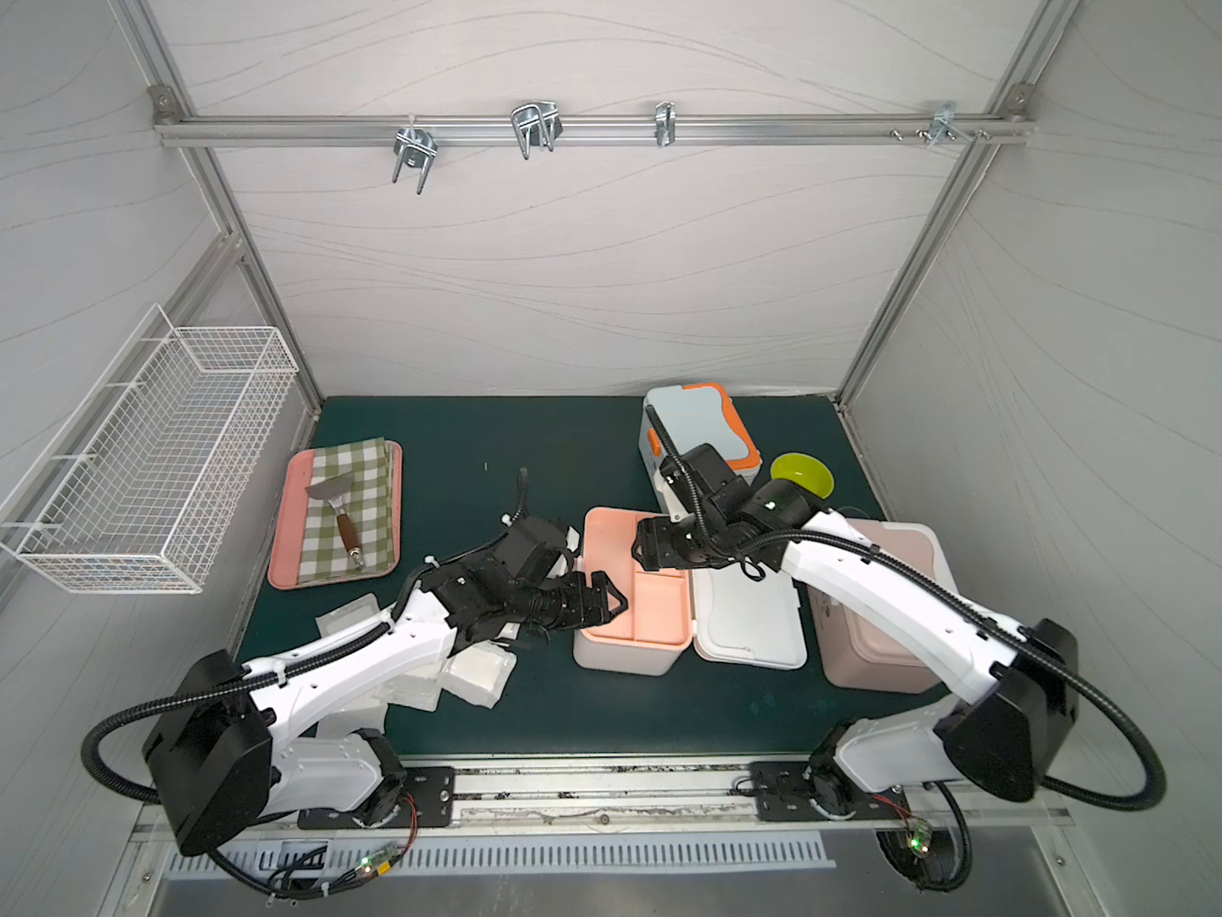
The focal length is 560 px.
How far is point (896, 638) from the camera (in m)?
0.48
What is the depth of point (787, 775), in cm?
77.0
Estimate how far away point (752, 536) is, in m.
0.54
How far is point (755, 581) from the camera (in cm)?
62.4
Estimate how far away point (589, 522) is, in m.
0.89
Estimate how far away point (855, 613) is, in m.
0.50
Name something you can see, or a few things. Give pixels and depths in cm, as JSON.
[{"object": "spatula with wooden handle", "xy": [341, 485], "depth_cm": 108.2}, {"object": "green checkered cloth", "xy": [370, 503], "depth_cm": 105.0}]
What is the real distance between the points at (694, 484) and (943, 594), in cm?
23.9
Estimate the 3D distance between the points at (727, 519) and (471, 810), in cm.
53.4
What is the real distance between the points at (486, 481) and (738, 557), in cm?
64.4
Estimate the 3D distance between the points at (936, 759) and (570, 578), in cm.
40.3
